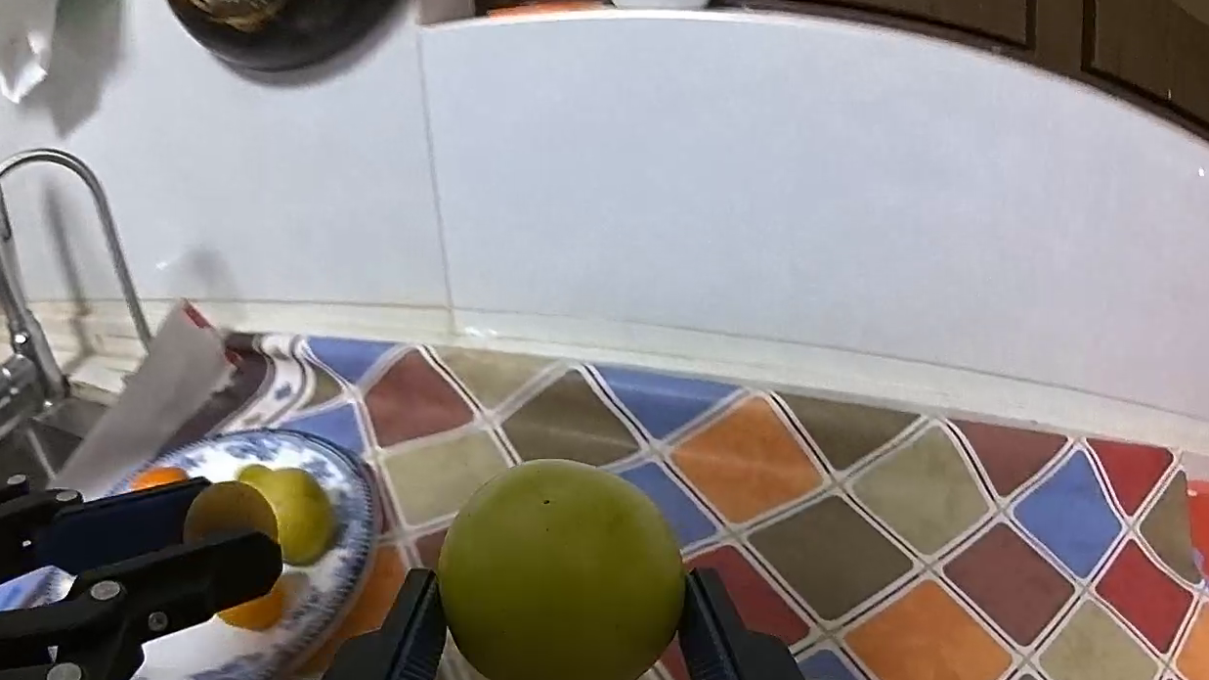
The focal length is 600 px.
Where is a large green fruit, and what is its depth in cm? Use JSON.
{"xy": [564, 580], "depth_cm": 9.7}
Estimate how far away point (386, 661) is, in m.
0.088
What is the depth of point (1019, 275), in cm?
26.8
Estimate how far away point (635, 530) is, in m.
0.102
